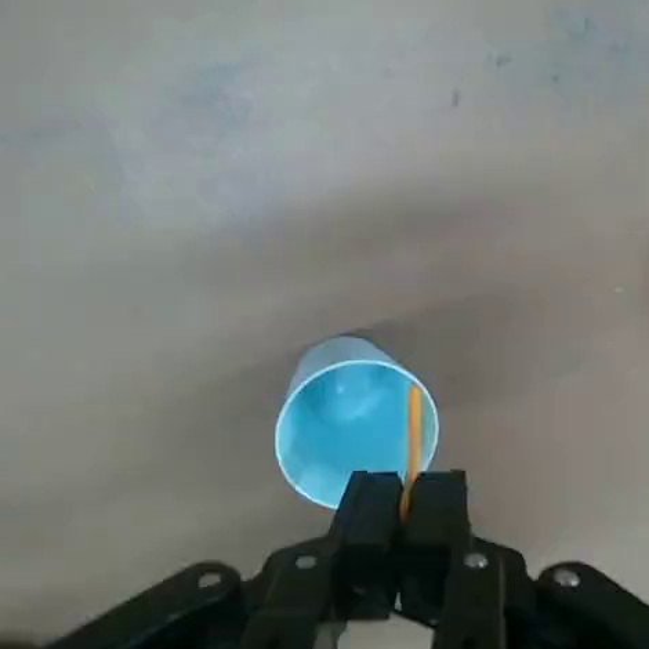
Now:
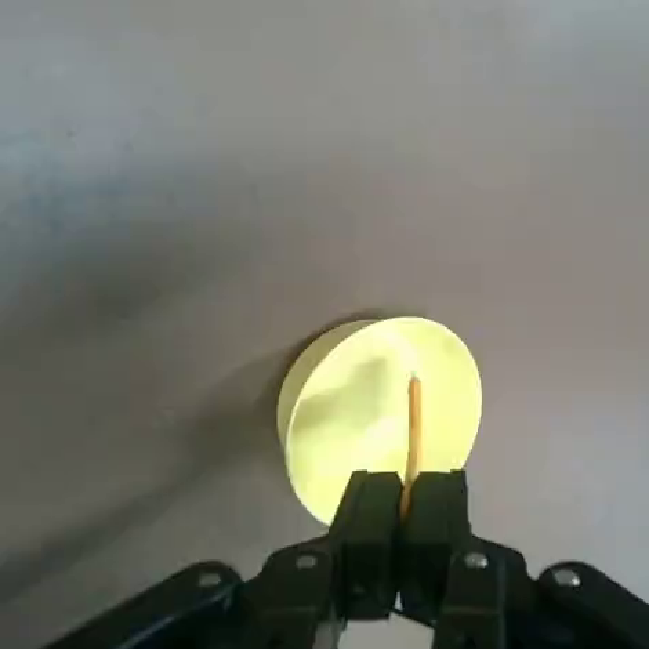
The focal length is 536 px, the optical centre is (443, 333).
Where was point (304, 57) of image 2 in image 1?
out of view
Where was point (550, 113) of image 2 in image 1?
out of view
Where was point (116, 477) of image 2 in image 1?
[609, 265]
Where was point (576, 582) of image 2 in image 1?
on the gripper
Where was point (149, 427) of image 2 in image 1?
[636, 232]
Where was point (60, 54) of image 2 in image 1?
out of view
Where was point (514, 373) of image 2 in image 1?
out of view
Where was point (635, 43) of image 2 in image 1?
out of view
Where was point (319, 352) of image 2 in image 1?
out of view
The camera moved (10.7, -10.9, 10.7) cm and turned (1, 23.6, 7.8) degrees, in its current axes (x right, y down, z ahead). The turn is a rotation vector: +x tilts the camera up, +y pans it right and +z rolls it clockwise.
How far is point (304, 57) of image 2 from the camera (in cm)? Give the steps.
In image 1: out of view, so can't triangulate
Depth ≈ 25.8 cm
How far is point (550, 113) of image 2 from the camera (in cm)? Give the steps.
In image 1: out of view, so can't triangulate
Depth ≈ 36.1 cm
